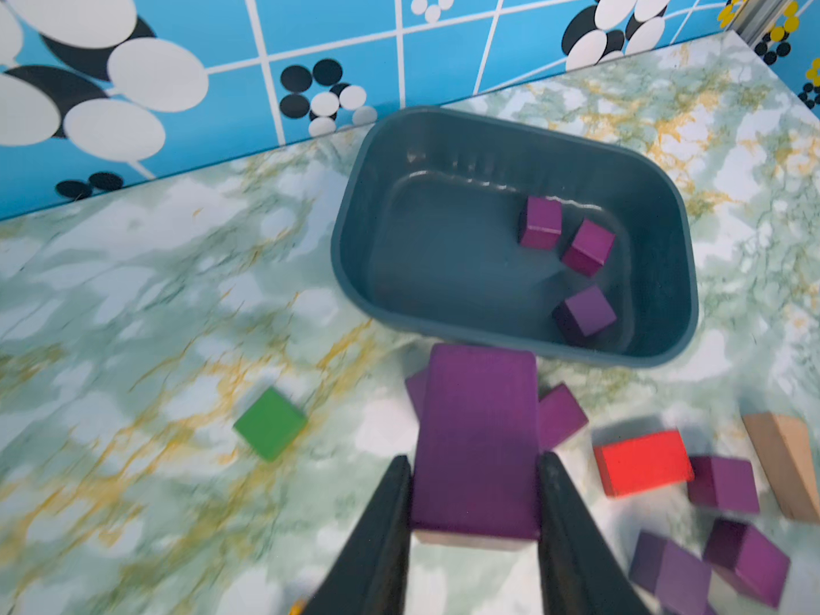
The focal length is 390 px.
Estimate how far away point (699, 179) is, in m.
0.40
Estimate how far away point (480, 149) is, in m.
0.32
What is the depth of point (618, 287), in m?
0.33
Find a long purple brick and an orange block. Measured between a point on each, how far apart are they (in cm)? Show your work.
Long purple brick: at (476, 490), depth ≈ 8.8 cm
Orange block: at (641, 464), depth ≈ 26.1 cm
Offset in the image plane ≈ 14.2 cm
Depth offset = 26.1 − 8.8 = 17.3 cm
Straight-line distance = √(offset in the image plane² + depth offset²) = √(14.2² + 17.3²) = 22.4 cm
